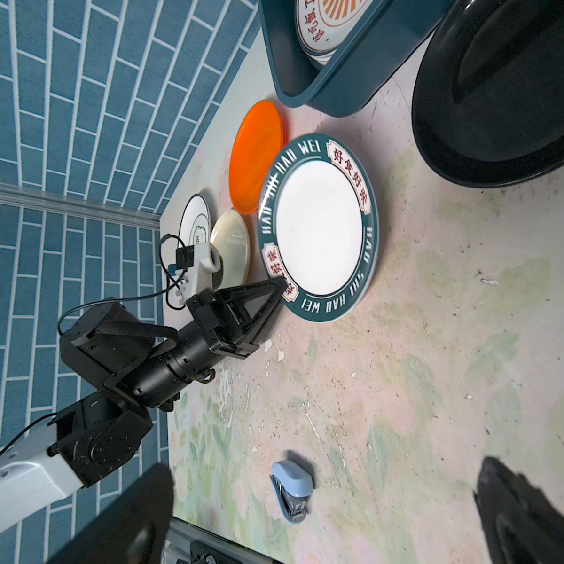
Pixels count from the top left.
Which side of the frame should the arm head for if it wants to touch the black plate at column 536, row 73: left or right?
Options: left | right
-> right
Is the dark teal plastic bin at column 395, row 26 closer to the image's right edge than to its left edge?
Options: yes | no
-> yes
